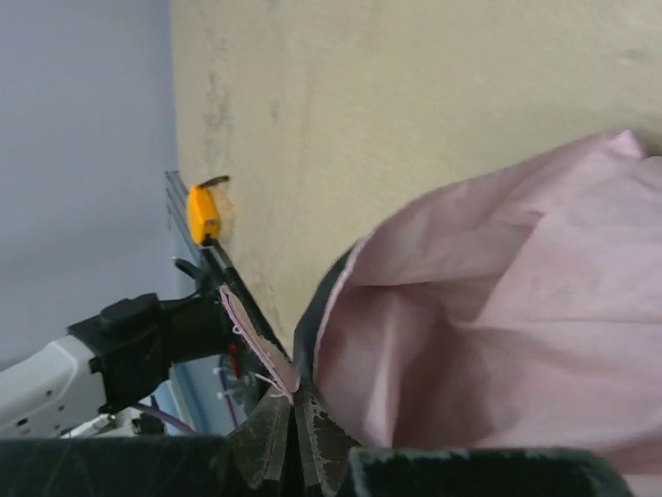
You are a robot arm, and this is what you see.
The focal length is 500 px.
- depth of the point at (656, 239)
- It's about 12.1 centimetres away.
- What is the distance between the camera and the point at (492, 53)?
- The depth is 16.6 centimetres.
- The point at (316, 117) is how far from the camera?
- Roughly 28.7 centimetres from the viewpoint.
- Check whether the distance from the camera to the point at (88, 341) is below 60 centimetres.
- Yep.
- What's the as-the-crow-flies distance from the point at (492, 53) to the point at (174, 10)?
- They're about 50.2 centimetres apart.
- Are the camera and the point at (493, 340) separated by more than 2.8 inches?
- Yep.
